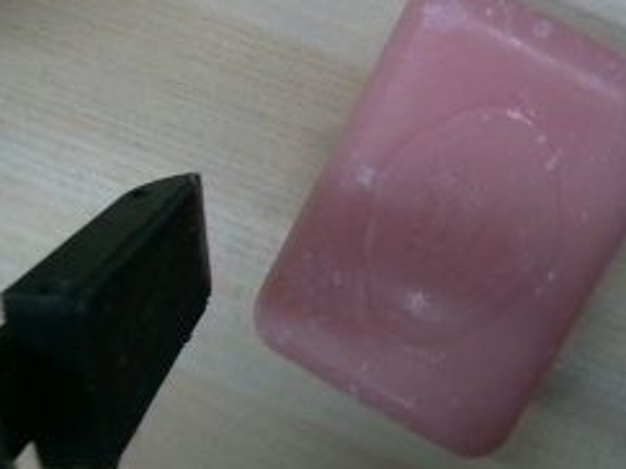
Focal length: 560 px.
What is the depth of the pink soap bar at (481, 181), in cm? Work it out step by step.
Actual size ≈ 7.5 cm
Edge pixels: (361, 397), (567, 28)
Size in the image = √((567 − 361)² + (397 − 28)²) = 423 px
Depth = focal length × actual size ÷ size in the image = 560 × 7.5 ÷ 423 = 9.9 cm
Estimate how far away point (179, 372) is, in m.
0.14
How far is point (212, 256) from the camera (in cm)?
13.3
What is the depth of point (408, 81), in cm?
9.6
